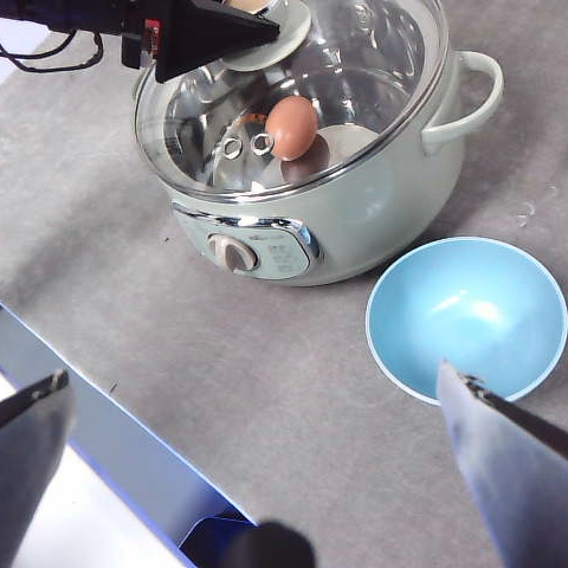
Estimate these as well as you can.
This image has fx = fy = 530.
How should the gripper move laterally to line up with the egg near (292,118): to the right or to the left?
Right
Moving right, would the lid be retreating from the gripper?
Yes
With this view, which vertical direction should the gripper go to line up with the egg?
Up
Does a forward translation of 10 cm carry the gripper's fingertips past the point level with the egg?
No
